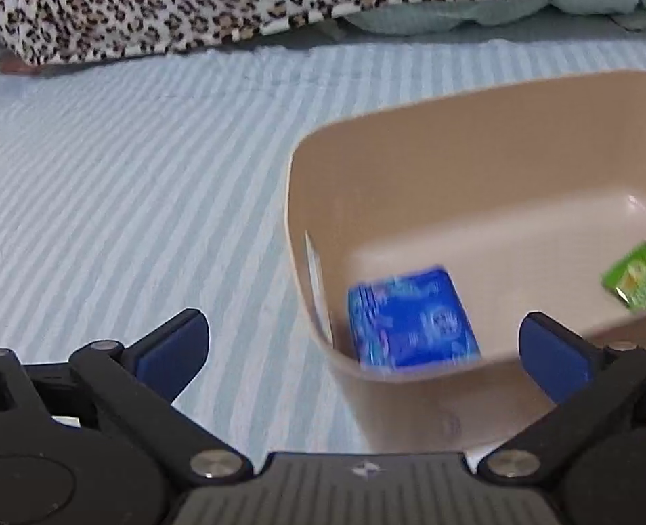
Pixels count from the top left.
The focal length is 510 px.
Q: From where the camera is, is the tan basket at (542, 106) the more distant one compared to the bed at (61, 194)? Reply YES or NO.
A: NO
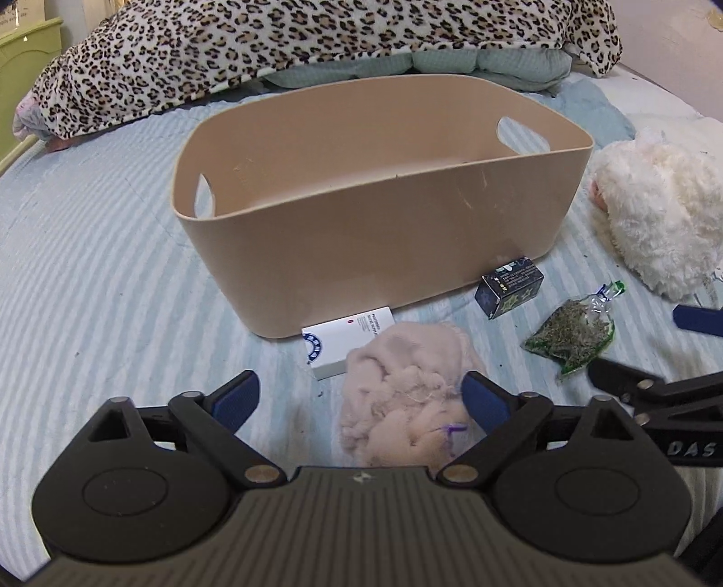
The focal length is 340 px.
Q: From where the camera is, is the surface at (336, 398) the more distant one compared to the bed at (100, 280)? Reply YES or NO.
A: NO
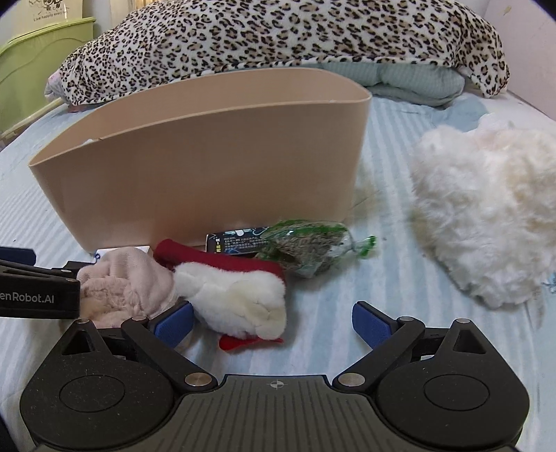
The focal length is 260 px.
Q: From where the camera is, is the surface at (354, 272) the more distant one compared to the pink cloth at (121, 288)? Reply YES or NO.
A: YES
